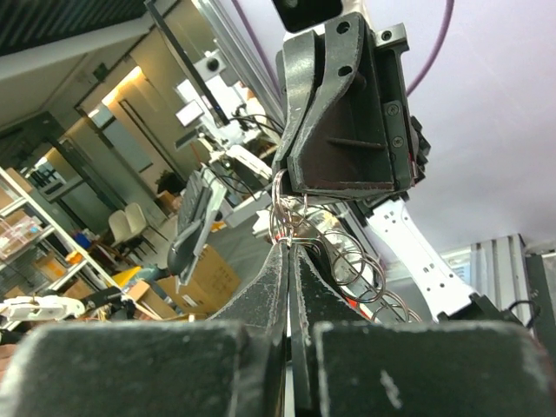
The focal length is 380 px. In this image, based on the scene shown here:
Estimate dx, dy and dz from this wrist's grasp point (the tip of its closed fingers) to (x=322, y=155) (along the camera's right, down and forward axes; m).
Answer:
(0.015, -0.041, 0.013)

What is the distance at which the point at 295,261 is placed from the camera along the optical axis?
12.3 cm

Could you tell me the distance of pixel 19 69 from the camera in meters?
3.781

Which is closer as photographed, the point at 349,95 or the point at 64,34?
the point at 349,95

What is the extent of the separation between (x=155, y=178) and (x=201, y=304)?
2.650 m

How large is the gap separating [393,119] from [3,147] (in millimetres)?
5437

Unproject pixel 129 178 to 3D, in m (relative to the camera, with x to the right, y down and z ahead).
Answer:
(-1.991, -0.401, 5.098)

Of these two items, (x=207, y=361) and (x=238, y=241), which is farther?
(x=238, y=241)

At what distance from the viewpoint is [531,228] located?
68.1 centimetres

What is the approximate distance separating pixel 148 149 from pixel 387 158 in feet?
17.464

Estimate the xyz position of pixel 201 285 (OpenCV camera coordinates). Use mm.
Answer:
(-607, 611, 3001)

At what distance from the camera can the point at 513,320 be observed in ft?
1.429

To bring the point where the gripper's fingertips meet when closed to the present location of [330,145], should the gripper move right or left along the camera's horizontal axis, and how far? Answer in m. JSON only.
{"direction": "right", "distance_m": 0.020}

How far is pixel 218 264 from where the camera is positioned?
126.00 inches

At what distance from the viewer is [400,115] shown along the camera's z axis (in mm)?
202

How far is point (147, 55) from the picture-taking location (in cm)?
495.8

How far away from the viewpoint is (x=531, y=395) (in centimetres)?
3.0

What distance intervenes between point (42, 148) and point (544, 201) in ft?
17.311

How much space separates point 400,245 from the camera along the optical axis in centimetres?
53.2

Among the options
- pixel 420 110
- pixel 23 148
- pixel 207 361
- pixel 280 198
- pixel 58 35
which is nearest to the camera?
pixel 207 361

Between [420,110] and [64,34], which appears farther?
[64,34]

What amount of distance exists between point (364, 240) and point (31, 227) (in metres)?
3.230

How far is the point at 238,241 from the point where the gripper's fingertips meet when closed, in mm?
4131

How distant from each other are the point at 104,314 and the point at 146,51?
4.806 metres

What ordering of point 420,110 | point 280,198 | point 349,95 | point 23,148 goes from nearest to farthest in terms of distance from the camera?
point 280,198, point 349,95, point 420,110, point 23,148

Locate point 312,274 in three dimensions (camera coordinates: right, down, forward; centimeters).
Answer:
(1.0, 1.9, 10.9)

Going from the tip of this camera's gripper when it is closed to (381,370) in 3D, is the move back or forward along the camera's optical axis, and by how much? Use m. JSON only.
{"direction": "back", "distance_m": 0.118}
